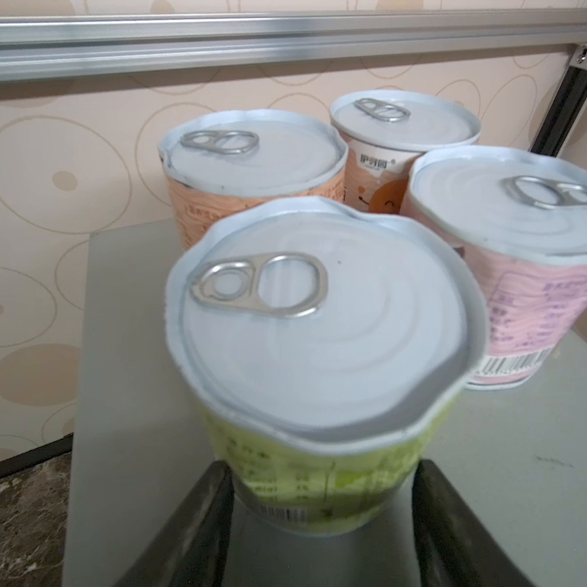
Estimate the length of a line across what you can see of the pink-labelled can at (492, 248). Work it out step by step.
Physical size ≈ 7.2 cm
Edge pixels: (410, 181), (578, 318)
Size in the image = √((578 − 410)² + (318 − 181)²) = 217 px
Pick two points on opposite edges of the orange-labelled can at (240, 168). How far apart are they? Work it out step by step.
Physical size ≈ 7.4 cm
Edge pixels: (168, 190), (340, 138)
Size in the image = √((340 − 168)² + (190 − 138)²) = 180 px
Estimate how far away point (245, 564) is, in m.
0.092
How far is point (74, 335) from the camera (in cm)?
39.8
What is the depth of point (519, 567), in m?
0.094
